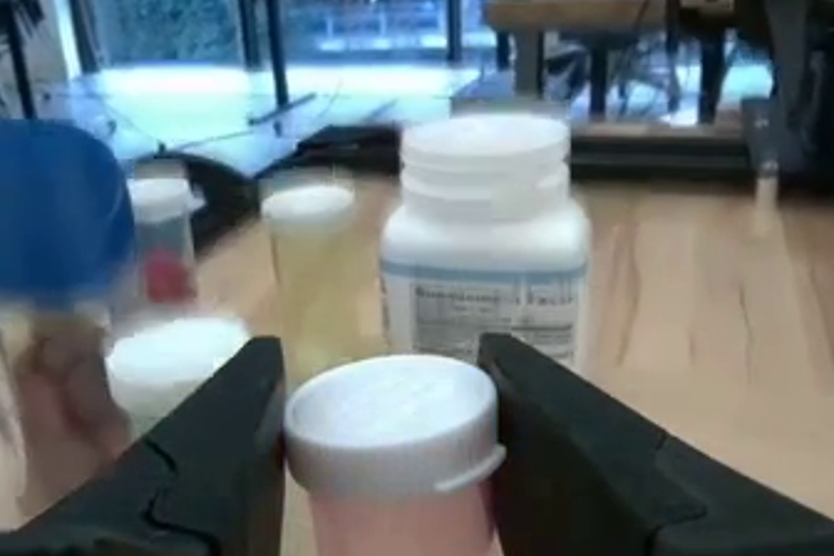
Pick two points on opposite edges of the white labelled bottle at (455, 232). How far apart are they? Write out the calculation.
True span ~ 4.8 cm
Endpoints: (383, 229), (589, 239)
Span in the image = sqrt((589 - 383)**2 + (239 - 229)**2) = 206 px
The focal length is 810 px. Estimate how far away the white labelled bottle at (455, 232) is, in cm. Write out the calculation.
Depth = focal length * true span / span in the image = 810 * 4.8 / 206 = 18.9 cm
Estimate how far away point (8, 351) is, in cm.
16.4
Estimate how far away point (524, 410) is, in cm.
8.5
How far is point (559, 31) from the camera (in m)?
1.751
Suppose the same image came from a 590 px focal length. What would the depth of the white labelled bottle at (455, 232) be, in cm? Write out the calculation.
Depth = focal length * true span / span in the image = 590 * 4.8 / 206 = 13.7 cm
